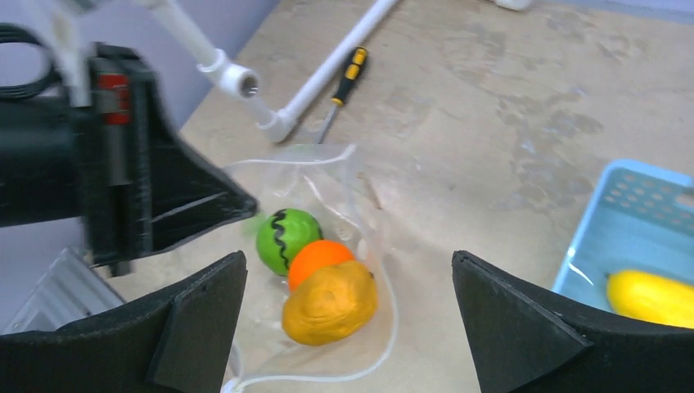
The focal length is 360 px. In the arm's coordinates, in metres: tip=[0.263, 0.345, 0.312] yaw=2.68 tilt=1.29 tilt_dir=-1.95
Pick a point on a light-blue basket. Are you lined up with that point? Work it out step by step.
Light-blue basket: at (634, 232)
Spot straight below the gripper: (425, 337)
Gap right in the picture: about 0.233 m
Gap up in the picture: about 0.097 m
Picture right, in the arm's axes = (cos(yaw), sin(yaw)) = (cos(2.68), sin(2.68)) = (-0.895, 0.445)
Picture up, in the arm's axes = (-sin(yaw), cos(yaw)) = (-0.445, -0.895)
Move = gap right * picture right + gap up * picture up = 0.233 * (-0.895, 0.445) + 0.097 * (-0.445, -0.895) = (-0.252, 0.017) m
Target = tip + move = (0.263, 0.345) + (-0.252, 0.017) = (0.011, 0.362) m
Distance to move = sqrt((-0.252)^2 + 0.017^2) = 0.253 m
Lined up (within 0.02 m)? 0.253 >= 0.02, so no
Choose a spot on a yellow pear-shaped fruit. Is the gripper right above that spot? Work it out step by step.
Yellow pear-shaped fruit: at (331, 306)
Spot straight below the gripper: (425, 337)
Gap right in the picture: about -0.058 m
Gap up in the picture: about 0.010 m
Picture right, in the arm's axes = (cos(yaw), sin(yaw)) = (cos(2.68), sin(2.68)) = (-0.895, 0.445)
Picture up, in the arm's axes = (-sin(yaw), cos(yaw)) = (-0.445, -0.895)
Move = gap right * picture right + gap up * picture up = -0.058 * (-0.895, 0.445) + 0.010 * (-0.445, -0.895) = (0.047, -0.035) m
Target = tip + move = (0.263, 0.345) + (0.047, -0.035) = (0.310, 0.310) m
Distance to move = sqrt(0.047^2 + (-0.035)^2) = 0.059 m
Lined up (within 0.02 m)? 0.059 >= 0.02, so no
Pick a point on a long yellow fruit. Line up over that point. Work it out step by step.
Long yellow fruit: at (649, 298)
Spot straight below the gripper: (425, 337)
Gap right in the picture: about 0.205 m
Gap up in the picture: about 0.021 m
Picture right, in the arm's axes = (cos(yaw), sin(yaw)) = (cos(2.68), sin(2.68)) = (-0.895, 0.445)
Picture up, in the arm's axes = (-sin(yaw), cos(yaw)) = (-0.445, -0.895)
Move = gap right * picture right + gap up * picture up = 0.205 * (-0.895, 0.445) + 0.021 * (-0.445, -0.895) = (-0.193, 0.072) m
Target = tip + move = (0.263, 0.345) + (-0.193, 0.072) = (0.070, 0.417) m
Distance to move = sqrt((-0.193)^2 + 0.072^2) = 0.206 m
Already lined up (within 0.02 m)? 0.206 >= 0.02, so no
